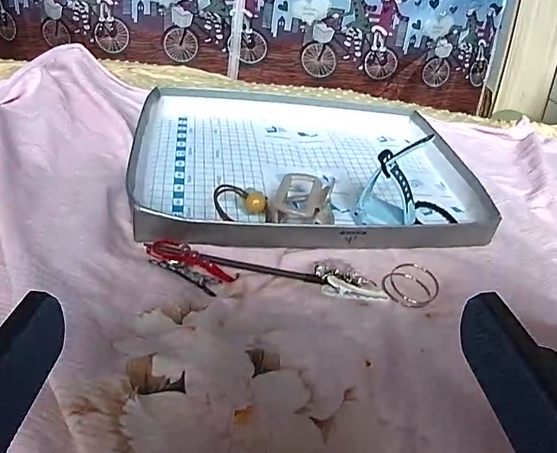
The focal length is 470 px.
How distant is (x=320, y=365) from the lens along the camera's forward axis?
0.872ft

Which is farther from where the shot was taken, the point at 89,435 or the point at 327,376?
the point at 327,376

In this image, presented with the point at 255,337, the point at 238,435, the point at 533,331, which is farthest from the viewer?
the point at 533,331

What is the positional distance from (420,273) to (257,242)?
0.144 metres

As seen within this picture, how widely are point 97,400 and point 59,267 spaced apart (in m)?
0.117

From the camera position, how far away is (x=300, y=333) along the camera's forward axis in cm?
29.4

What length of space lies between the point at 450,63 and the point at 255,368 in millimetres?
1224

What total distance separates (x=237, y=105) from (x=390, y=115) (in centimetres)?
20.4

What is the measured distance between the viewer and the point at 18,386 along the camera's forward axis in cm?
8.0

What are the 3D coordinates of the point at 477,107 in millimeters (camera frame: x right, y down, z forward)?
(634, -358, 1356)

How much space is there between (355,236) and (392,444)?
0.199 meters

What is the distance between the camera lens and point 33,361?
0.087 metres

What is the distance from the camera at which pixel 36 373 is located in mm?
87

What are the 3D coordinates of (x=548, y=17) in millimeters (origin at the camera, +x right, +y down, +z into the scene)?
(861, -618, 1192)

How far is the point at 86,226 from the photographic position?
33.0 cm

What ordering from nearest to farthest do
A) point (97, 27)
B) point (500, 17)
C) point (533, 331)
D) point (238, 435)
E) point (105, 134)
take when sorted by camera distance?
1. point (238, 435)
2. point (533, 331)
3. point (105, 134)
4. point (97, 27)
5. point (500, 17)

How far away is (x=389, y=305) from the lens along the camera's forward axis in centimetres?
35.3

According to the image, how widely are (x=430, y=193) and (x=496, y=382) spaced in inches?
17.01

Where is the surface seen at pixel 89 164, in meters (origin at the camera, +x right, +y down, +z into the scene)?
(-0.179, -0.055, 0.419)

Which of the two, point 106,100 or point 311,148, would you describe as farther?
point 311,148

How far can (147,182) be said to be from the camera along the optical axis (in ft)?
1.419

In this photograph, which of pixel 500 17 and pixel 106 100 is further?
pixel 500 17

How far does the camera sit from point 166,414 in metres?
0.209
